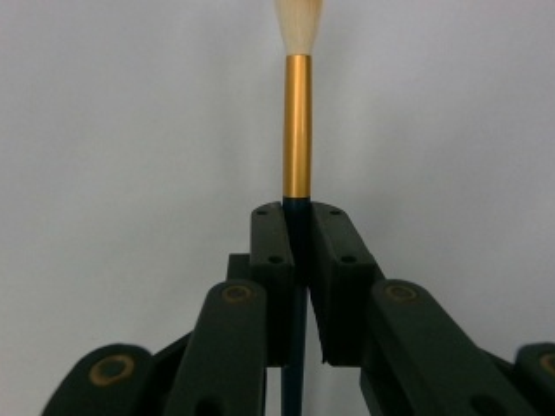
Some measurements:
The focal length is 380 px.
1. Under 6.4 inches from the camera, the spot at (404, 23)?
Yes.
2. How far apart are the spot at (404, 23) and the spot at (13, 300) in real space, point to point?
6.5 inches.
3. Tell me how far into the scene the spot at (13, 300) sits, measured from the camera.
5.2 inches.
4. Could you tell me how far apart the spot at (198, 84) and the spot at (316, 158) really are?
1.8 inches.
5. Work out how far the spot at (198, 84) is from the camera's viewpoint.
4.8 inches.
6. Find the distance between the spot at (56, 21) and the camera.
4.6 inches.
